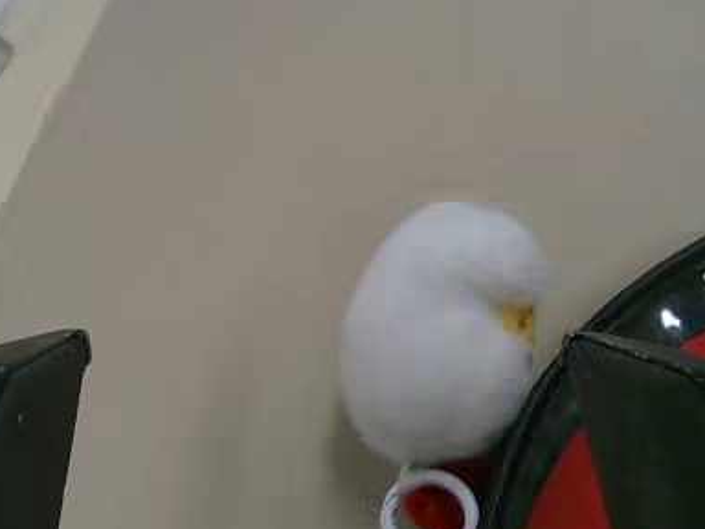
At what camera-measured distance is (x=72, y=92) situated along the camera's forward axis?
54.7 centimetres

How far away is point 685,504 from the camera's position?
0.259ft

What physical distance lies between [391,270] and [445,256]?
0.014 m

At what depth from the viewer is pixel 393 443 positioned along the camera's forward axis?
17.8 cm

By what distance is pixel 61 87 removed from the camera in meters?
0.568

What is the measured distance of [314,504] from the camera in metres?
0.217

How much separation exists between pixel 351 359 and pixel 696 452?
4.43 inches

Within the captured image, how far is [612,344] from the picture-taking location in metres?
0.100

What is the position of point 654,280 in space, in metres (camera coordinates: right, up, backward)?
(0.073, -0.004, -0.186)

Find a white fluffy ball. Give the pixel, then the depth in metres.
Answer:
(445, 327), 0.172 metres

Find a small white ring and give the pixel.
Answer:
(430, 515)

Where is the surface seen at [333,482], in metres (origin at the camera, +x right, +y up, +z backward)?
(-0.006, -0.066, -0.218)

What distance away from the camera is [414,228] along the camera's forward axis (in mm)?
189

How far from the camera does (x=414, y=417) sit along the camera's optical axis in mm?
173
